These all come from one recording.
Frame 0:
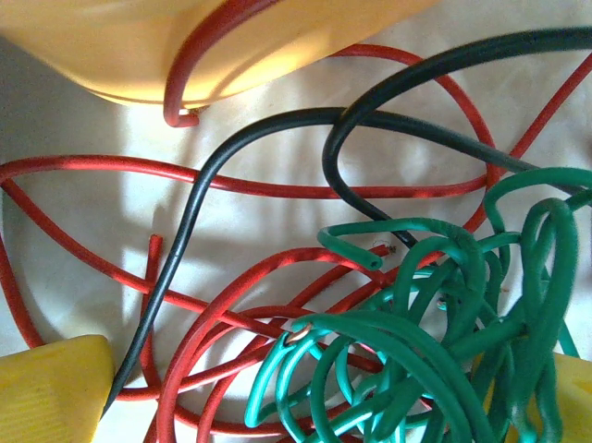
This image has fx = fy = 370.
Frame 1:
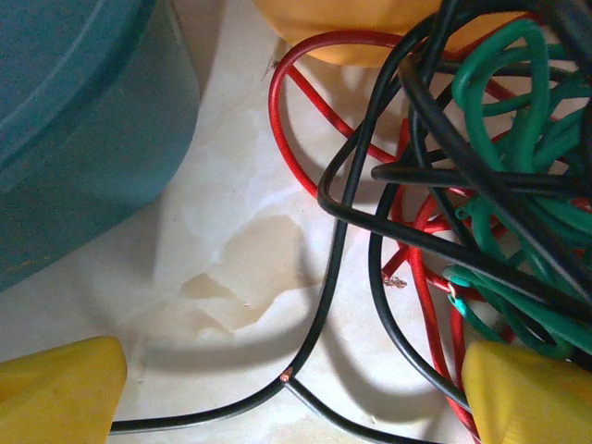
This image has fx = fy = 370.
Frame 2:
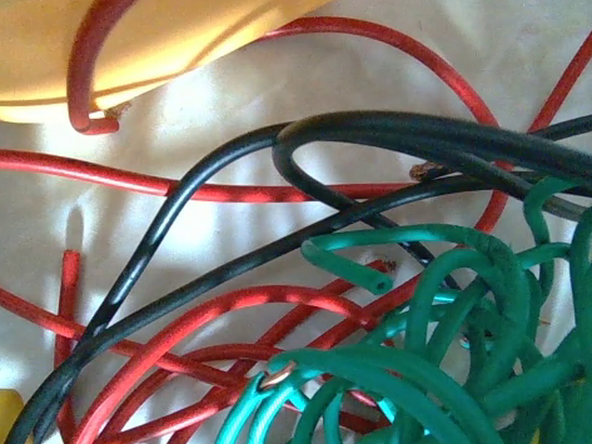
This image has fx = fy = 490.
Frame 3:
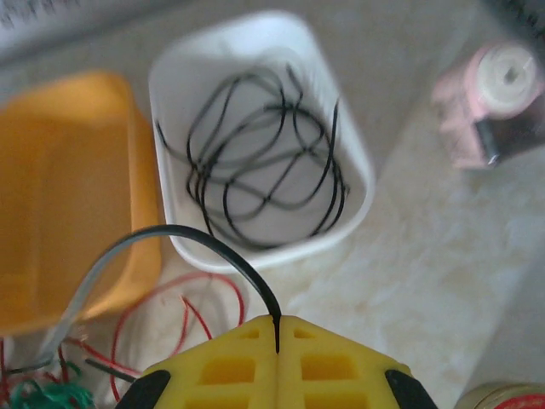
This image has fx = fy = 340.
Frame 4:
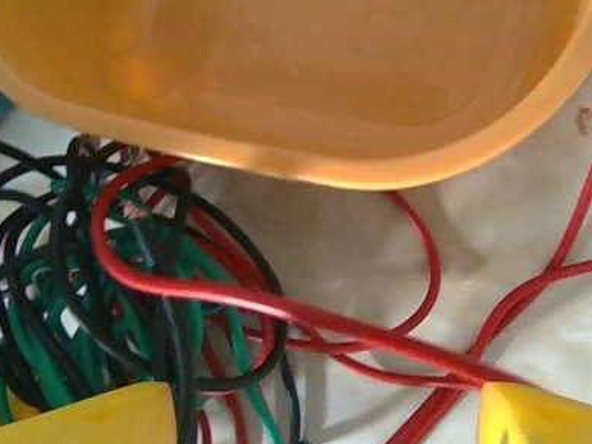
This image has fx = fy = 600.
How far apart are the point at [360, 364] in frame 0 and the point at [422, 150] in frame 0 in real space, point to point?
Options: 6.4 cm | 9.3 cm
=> 6.4 cm
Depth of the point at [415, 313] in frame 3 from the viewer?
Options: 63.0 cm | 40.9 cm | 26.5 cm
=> 26.5 cm
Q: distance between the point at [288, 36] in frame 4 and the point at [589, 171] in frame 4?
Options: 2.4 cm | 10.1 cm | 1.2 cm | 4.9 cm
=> 10.1 cm
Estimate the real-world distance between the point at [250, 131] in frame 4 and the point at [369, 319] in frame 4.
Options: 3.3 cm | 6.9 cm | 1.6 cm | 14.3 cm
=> 6.9 cm
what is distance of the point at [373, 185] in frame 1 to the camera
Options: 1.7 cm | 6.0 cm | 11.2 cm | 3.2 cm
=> 11.2 cm
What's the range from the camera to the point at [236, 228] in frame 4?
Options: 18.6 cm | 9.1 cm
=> 18.6 cm
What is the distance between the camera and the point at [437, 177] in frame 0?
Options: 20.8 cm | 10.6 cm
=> 10.6 cm
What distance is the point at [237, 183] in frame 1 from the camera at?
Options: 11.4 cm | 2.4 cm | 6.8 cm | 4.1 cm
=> 11.4 cm
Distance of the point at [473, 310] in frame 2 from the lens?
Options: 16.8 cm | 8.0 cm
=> 8.0 cm
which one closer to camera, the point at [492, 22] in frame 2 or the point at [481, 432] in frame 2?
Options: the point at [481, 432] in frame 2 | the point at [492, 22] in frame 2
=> the point at [481, 432] in frame 2
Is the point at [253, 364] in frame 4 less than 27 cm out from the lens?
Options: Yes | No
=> Yes
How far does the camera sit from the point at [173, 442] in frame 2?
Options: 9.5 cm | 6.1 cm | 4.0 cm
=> 9.5 cm
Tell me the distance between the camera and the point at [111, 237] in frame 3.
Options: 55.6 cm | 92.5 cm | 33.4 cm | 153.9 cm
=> 33.4 cm
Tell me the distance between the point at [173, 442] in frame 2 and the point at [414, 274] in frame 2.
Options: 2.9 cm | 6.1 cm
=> 6.1 cm
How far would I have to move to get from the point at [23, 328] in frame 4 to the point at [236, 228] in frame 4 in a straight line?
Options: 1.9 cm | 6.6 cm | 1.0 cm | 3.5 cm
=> 6.6 cm
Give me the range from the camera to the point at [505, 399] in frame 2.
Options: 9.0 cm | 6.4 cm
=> 6.4 cm
